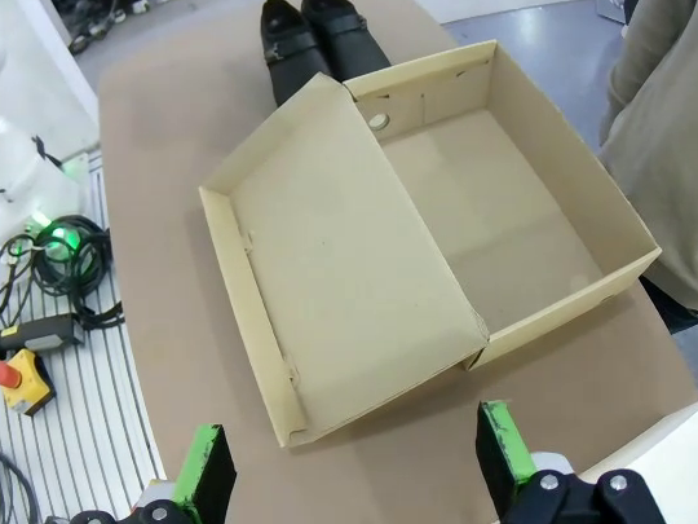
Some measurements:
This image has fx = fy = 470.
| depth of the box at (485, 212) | 55.4 centimeters. |
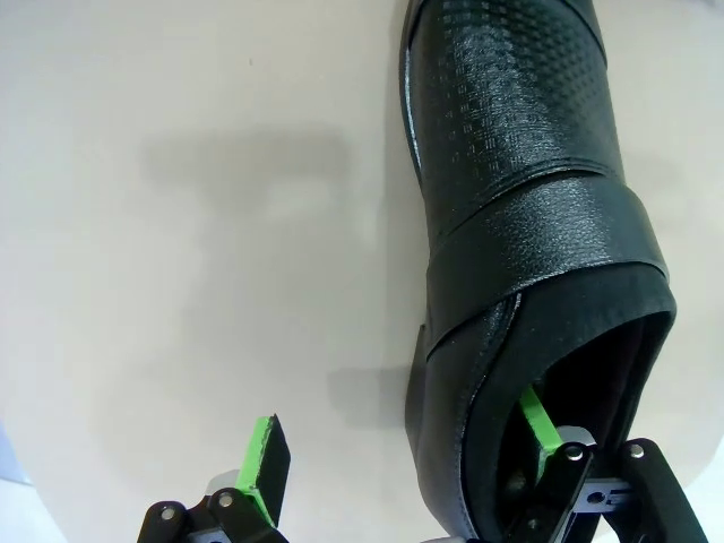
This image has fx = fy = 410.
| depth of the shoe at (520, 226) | 8.9 centimeters. |
